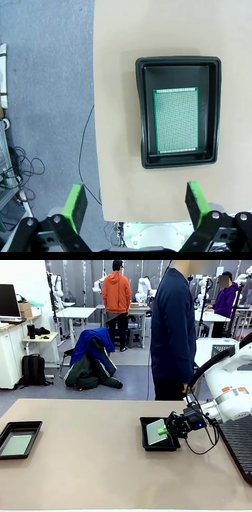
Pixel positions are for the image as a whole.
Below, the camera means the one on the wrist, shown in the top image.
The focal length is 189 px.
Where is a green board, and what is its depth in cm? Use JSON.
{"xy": [176, 119], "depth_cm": 33.3}
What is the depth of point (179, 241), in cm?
55.2
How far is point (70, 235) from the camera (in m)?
0.083
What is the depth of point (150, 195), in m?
0.381
